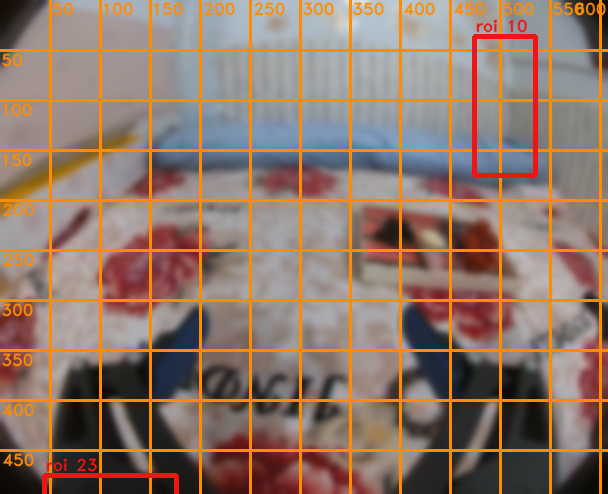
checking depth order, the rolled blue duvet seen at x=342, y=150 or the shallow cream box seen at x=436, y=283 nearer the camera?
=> The shallow cream box
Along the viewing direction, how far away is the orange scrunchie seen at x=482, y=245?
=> 14.3 inches
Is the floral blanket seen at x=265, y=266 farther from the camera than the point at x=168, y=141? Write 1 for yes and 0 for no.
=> 0
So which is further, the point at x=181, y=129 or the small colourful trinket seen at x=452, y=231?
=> The point at x=181, y=129
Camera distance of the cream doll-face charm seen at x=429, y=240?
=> 15.3 inches
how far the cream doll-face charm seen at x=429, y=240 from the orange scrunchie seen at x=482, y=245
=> 4.7 inches
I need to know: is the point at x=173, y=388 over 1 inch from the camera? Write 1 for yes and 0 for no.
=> 1
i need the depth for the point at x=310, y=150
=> 32.3 inches
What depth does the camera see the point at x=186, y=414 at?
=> 6.9 inches
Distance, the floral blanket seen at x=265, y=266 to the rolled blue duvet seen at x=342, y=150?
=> 24.0 inches
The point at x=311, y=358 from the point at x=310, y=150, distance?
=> 29.1 inches
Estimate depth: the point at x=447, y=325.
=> 11.0 inches
